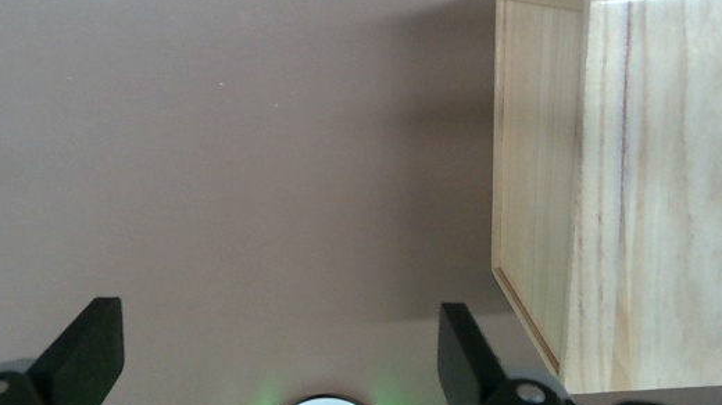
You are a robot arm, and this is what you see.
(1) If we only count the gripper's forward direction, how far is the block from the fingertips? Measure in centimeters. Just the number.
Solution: 24.3
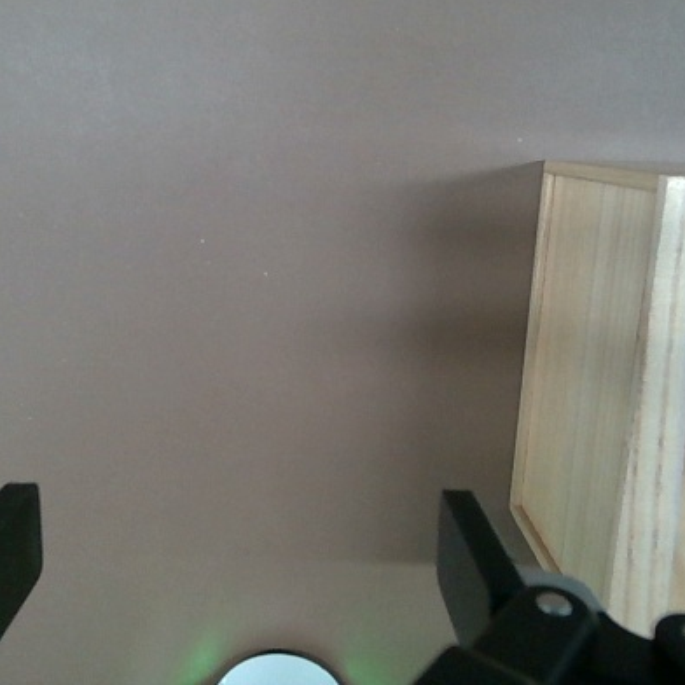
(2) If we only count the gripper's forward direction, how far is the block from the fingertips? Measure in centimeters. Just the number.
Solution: 26.7
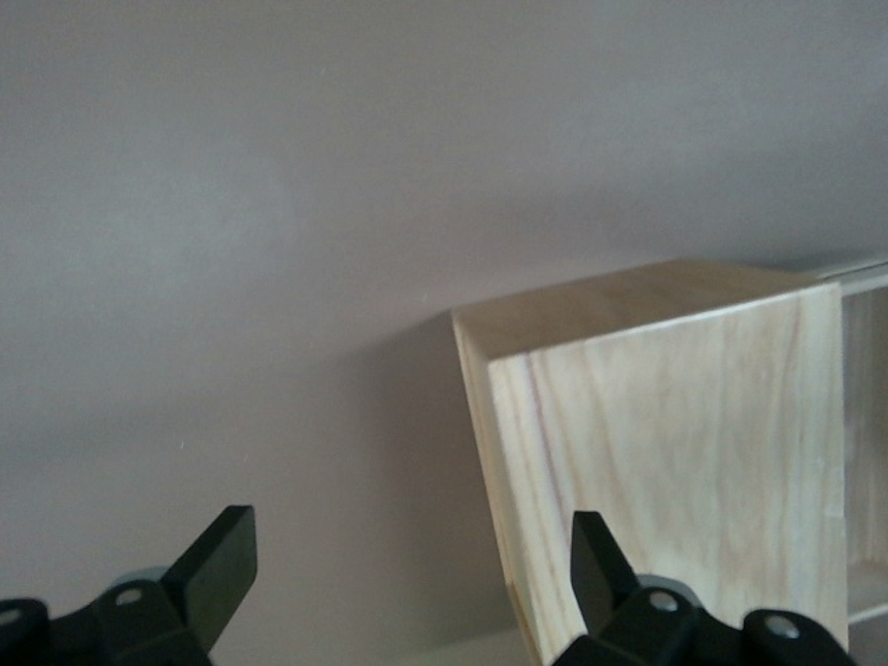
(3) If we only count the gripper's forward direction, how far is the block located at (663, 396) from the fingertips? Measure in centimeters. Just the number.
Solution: 21.8
